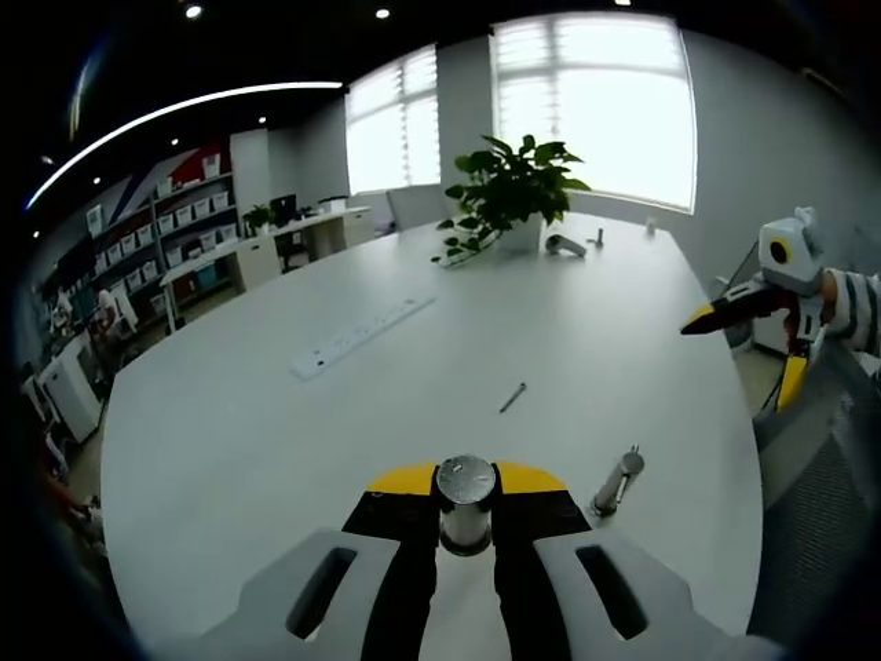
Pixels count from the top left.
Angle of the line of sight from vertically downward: 60 degrees
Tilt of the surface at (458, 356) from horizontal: 0 degrees
